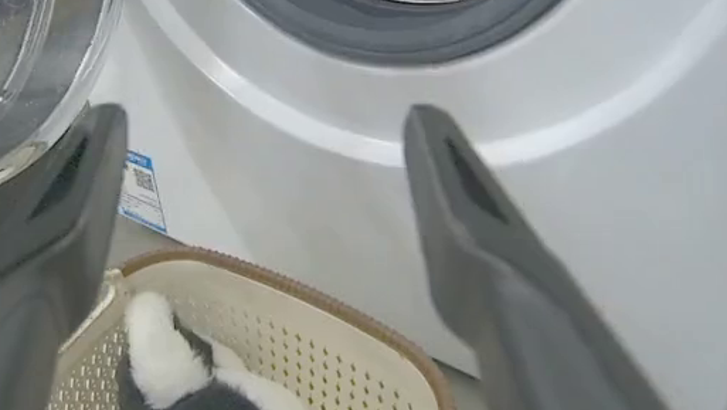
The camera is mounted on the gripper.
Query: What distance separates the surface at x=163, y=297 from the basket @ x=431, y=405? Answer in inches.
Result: 9.6 inches.
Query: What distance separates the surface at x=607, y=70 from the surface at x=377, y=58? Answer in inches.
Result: 6.3 inches.
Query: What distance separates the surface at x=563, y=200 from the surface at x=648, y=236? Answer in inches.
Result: 2.1 inches.
